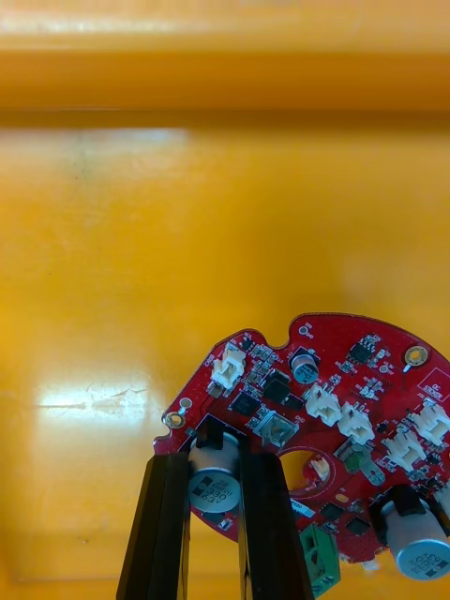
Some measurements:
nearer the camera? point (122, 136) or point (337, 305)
The nearer one is point (122, 136).
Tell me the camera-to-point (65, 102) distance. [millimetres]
Around 128 mm.
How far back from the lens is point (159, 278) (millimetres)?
Somewhere near 159 mm.
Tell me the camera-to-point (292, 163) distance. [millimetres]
Point (292, 163) sits about 143 mm away.
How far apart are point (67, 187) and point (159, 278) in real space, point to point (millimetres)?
Somewhere around 52 mm.
